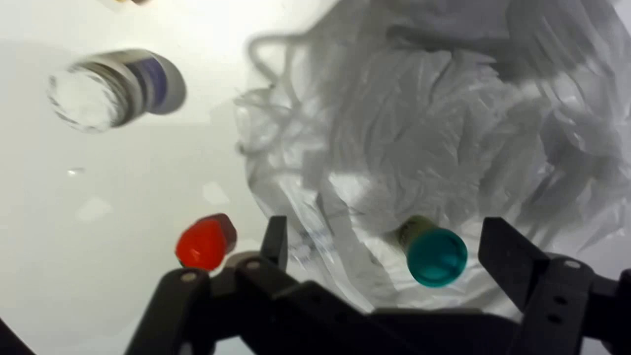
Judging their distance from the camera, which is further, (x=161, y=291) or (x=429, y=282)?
(x=429, y=282)

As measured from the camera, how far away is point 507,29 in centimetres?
27.7

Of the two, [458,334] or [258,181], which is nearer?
[458,334]

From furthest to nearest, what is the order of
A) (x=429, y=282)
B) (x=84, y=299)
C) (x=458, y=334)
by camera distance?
1. (x=84, y=299)
2. (x=429, y=282)
3. (x=458, y=334)

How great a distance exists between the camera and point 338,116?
29.9 cm

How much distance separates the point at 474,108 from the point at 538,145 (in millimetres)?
67

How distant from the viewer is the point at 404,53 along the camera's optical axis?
0.284 m

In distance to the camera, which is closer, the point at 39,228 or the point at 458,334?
the point at 458,334

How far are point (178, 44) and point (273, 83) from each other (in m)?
0.077

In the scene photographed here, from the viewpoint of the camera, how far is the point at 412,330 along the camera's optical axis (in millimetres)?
89

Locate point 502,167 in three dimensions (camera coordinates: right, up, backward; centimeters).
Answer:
(16.4, 1.1, -32.0)

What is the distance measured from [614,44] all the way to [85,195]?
0.469 metres

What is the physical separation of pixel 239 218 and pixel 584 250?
1.174ft

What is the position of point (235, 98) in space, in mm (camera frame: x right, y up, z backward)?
(-67, 67, -299)

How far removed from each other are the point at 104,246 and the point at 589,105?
45.1cm

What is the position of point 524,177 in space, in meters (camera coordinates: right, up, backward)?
(0.184, 0.002, -0.321)

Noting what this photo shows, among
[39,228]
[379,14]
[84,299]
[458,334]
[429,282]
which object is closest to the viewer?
[458,334]

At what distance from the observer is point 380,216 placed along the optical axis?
33.6 cm

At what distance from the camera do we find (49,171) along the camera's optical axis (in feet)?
1.056

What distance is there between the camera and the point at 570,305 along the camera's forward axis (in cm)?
8.9

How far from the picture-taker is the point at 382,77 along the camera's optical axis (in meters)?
0.291

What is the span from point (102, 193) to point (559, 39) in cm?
40.7

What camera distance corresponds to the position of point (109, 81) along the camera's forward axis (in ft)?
0.697
